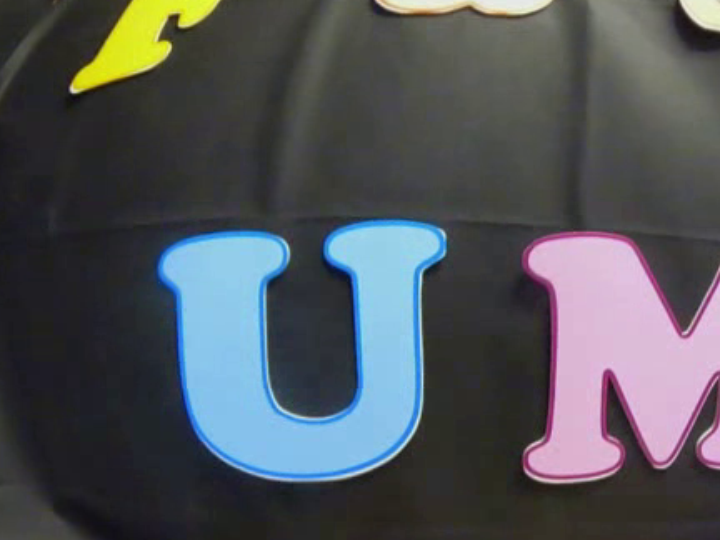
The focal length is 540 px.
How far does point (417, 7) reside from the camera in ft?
1.85

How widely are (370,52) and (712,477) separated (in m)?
0.65

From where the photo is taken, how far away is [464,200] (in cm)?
50.3

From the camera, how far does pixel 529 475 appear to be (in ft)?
1.51

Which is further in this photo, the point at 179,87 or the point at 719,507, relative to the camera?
the point at 179,87

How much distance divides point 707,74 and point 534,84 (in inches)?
7.55

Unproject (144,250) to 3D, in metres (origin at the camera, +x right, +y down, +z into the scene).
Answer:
(-0.256, -0.038, 0.594)

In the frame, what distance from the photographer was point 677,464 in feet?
1.40

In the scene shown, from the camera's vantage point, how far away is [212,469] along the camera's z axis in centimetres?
53.9

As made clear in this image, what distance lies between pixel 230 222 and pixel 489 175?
0.889 feet

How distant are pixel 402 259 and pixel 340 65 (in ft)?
0.89

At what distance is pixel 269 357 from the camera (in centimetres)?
53.0

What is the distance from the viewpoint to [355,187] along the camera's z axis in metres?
0.54

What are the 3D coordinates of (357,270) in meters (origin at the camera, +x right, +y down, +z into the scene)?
(-0.003, 0.001, 0.516)

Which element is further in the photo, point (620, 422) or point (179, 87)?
point (179, 87)

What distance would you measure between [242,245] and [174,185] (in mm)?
136

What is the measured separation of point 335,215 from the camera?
1.759 ft

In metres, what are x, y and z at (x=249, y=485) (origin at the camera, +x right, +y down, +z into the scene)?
(-0.134, 0.247, 0.528)

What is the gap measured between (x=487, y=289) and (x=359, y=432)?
0.645ft

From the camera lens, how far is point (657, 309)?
442 millimetres
